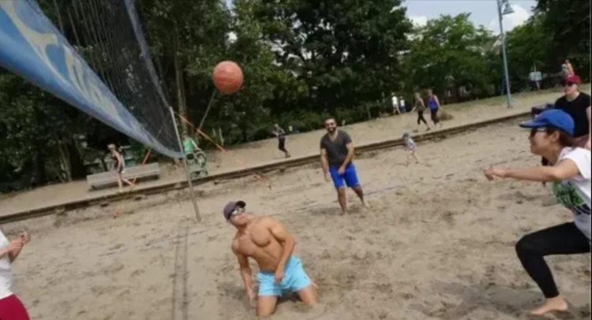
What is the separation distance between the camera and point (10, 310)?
3061 millimetres

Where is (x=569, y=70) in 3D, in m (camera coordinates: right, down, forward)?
(3.13, -1.02, 6.00)

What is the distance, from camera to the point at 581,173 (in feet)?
8.49

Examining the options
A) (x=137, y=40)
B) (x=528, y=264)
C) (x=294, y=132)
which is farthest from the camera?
(x=294, y=132)

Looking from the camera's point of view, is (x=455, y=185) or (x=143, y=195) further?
(x=143, y=195)

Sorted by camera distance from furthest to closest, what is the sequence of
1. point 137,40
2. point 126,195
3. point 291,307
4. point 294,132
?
point 294,132
point 126,195
point 137,40
point 291,307

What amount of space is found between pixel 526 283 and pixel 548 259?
495 millimetres

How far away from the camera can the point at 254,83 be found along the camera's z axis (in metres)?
17.6

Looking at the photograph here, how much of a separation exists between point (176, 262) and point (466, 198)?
3.99m

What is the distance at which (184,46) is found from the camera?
16.3 metres

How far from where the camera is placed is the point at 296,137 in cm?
1942

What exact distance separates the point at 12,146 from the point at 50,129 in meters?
1.24

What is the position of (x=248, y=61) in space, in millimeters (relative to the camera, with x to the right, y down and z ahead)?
(-1602, -3296, 17609)

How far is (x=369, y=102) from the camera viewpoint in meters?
26.9

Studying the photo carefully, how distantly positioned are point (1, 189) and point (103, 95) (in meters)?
19.6

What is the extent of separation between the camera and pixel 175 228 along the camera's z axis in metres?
8.91

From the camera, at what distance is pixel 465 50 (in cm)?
3588

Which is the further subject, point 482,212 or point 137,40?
point 137,40

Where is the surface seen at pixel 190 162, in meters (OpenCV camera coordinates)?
(-2.67, 0.07, 13.33)

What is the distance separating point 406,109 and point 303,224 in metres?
28.5

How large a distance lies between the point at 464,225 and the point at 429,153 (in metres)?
7.37

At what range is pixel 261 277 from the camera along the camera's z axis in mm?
4359

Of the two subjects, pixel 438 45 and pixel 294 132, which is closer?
pixel 294 132
